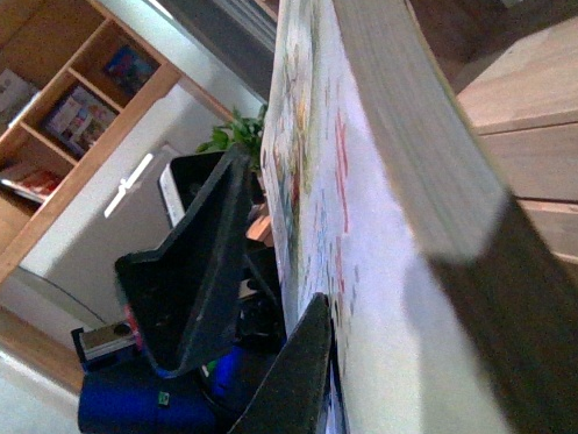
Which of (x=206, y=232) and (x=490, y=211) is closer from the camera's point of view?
(x=490, y=211)

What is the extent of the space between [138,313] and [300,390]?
0.13m

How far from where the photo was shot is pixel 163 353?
0.603 ft

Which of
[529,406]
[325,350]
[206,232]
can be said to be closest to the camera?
[529,406]

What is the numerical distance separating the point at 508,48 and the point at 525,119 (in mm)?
253

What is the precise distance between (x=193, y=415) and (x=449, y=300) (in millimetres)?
228

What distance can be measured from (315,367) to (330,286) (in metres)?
0.03

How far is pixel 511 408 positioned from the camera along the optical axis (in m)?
0.05

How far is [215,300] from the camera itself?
0.597 feet

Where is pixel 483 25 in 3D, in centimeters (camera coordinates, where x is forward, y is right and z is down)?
(83.5, 36.1, -35.7)

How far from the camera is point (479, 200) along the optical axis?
0.07m

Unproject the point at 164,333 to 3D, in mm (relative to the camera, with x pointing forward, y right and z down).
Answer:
(187, -49, 46)

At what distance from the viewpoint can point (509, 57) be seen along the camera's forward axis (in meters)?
0.68

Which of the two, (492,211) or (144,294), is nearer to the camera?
(492,211)

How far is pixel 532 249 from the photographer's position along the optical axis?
0.207ft

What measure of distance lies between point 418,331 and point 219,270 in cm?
12.2

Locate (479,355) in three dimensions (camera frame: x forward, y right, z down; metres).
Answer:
(0.058, 0.024, 0.017)

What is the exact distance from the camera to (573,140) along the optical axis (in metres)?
0.49

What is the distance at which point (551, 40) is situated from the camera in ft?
1.97

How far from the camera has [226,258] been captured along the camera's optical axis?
17.9cm

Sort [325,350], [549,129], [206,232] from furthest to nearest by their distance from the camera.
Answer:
[549,129]
[206,232]
[325,350]

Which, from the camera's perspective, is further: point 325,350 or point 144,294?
point 144,294

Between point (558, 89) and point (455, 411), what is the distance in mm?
554
